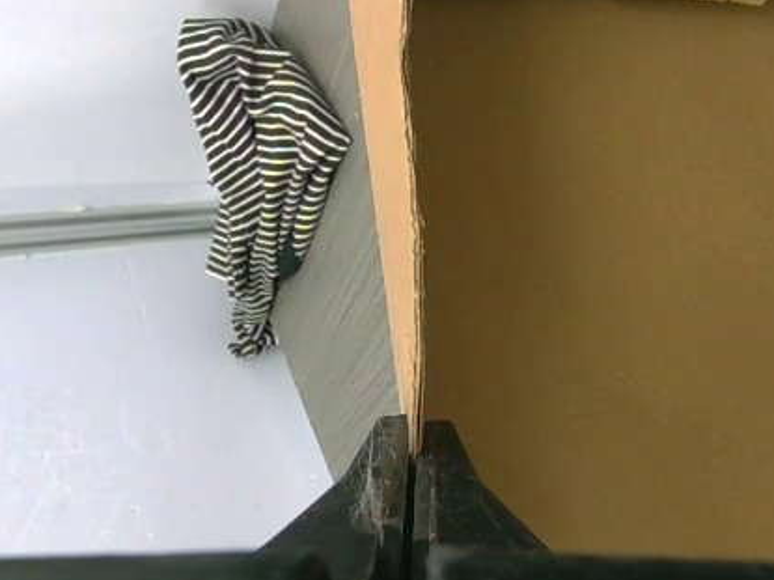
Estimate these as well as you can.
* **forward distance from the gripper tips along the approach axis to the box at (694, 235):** 75 mm
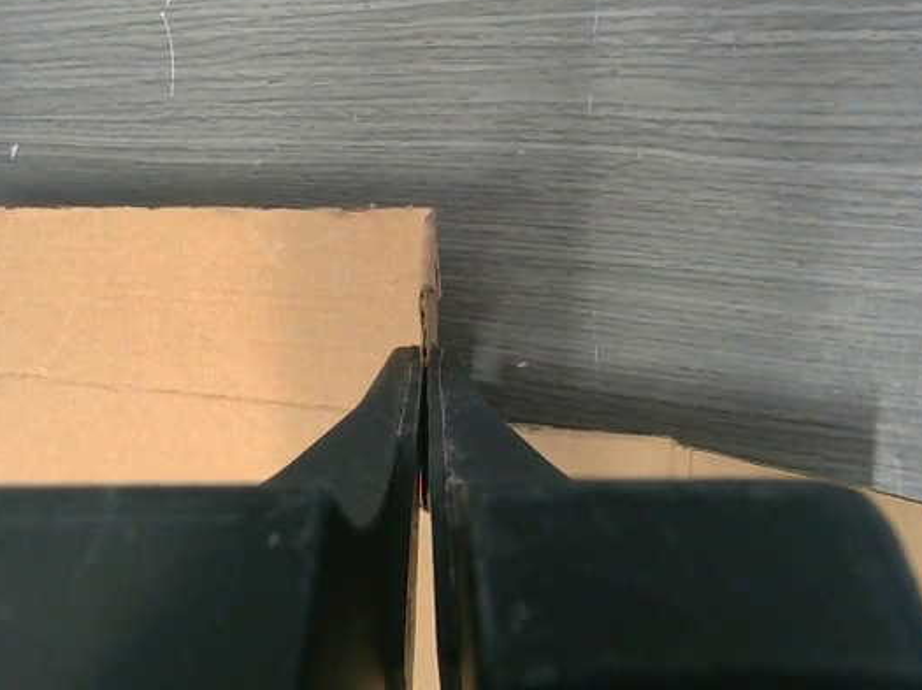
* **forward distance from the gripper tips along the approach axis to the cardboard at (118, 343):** 47 mm
